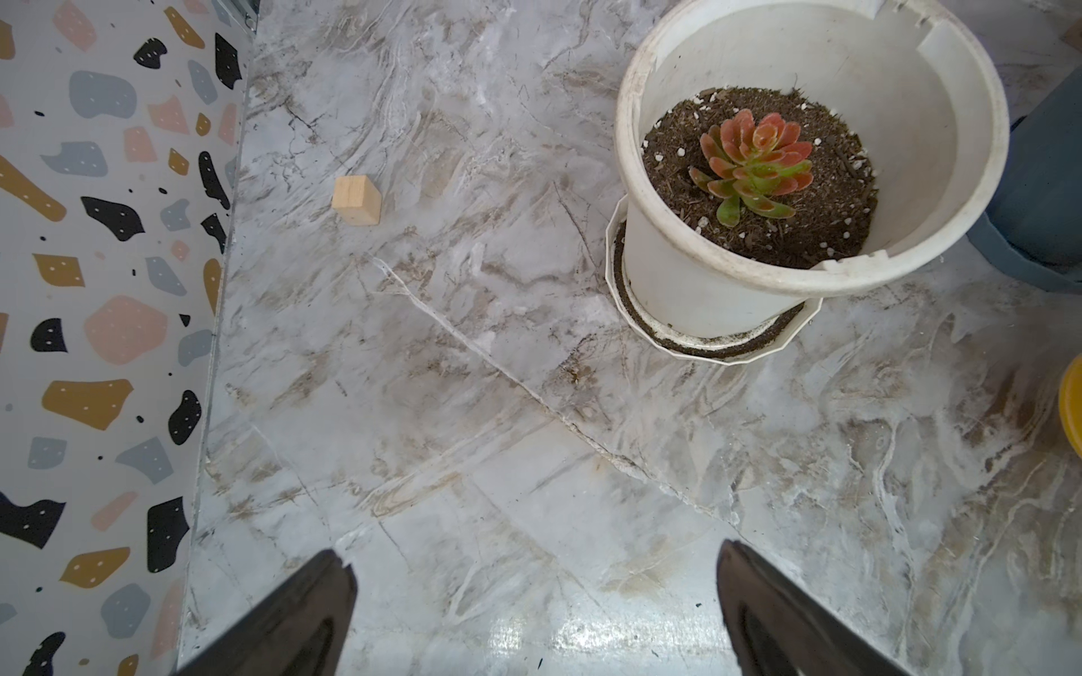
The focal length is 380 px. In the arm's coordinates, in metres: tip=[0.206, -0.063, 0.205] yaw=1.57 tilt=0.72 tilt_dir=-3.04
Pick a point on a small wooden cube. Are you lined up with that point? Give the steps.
Small wooden cube: pixel (357, 200)
Spot straight below the gripper: (559, 492)
Gap right in the image ≈ -0.170 m
Gap up in the image ≈ 0.230 m
Image right, in the arm's axes = (cos(yaw), sin(yaw)) = (cos(1.57), sin(1.57)) = (0.001, 1.000)
Image up, in the arm's axes = (-sin(yaw), cos(yaw)) = (-1.000, 0.001)
Move = gap right * image right + gap up * image up = -0.170 * (0.001, 1.000) + 0.230 * (-1.000, 0.001) = (-0.230, -0.170) m
Goal = tip + move = (0.206, -0.063) + (-0.230, -0.170) = (-0.024, -0.233) m
Distance to move = sqrt((-0.230)^2 + (-0.170)^2) = 0.286 m
Lined up (within 0.02 m)? 0.286 >= 0.02, so no
